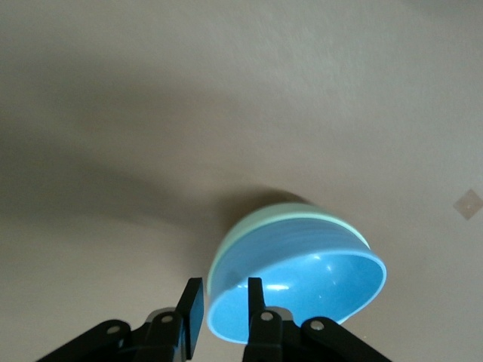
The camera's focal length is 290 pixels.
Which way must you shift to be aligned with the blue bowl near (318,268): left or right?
right

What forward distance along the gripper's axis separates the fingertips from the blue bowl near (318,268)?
0.088m

